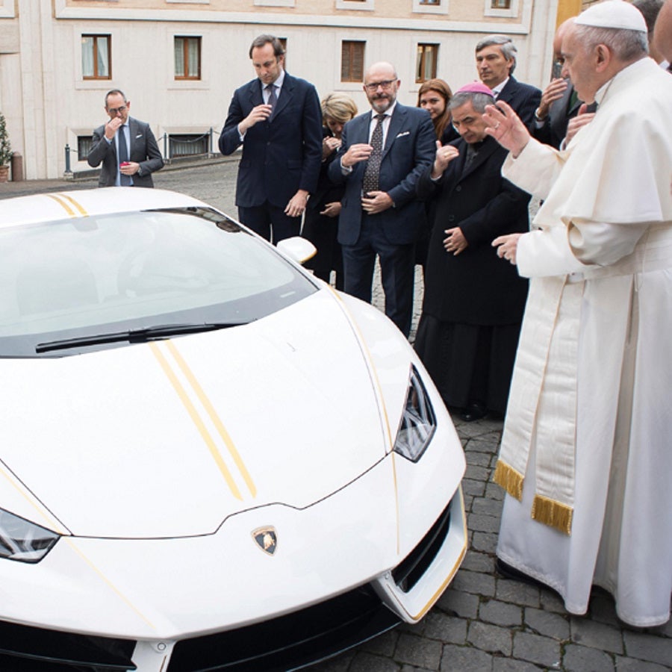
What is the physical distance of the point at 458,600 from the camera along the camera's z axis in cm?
295

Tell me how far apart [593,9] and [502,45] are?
3.05 meters

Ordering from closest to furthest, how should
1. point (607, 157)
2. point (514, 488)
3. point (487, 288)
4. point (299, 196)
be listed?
1. point (607, 157)
2. point (514, 488)
3. point (487, 288)
4. point (299, 196)

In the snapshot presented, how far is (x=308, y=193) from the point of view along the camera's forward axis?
6121 millimetres

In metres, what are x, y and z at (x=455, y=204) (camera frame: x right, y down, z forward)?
(0.68, -0.75, 4.68)

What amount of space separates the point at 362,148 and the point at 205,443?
3291 millimetres

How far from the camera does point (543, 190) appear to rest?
3057 millimetres

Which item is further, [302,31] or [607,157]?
[302,31]

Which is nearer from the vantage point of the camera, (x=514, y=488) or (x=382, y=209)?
(x=514, y=488)

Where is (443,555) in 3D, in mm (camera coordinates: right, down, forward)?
(351, 715, 2674)

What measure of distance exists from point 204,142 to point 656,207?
25.7 meters

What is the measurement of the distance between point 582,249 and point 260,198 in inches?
158

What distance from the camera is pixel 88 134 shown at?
83.7ft

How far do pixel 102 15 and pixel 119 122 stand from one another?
19.6m

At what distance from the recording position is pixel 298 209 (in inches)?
240

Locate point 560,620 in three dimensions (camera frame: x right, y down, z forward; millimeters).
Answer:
(773, 979, 2834)

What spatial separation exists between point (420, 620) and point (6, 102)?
25.5 m

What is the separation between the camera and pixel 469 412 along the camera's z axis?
478 cm

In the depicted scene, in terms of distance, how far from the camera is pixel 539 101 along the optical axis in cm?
543

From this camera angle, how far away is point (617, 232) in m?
2.48

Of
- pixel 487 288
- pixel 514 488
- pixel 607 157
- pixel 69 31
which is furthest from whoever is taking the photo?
pixel 69 31

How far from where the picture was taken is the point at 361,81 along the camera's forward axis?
27.2 meters

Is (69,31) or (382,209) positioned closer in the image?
(382,209)
